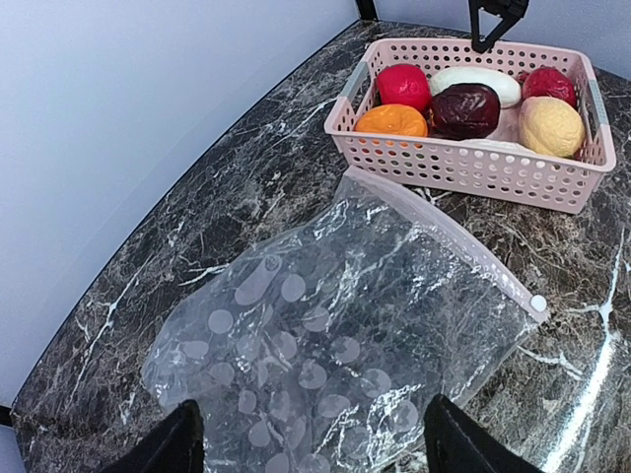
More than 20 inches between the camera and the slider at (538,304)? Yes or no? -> no
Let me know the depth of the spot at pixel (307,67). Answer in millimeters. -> 594 millimeters
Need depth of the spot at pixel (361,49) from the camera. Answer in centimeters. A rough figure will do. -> 57 centimeters
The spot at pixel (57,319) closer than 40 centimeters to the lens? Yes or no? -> no
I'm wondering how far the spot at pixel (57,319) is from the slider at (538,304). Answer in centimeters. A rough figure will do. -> 69 centimeters
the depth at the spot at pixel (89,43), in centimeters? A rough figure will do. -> 35 centimeters
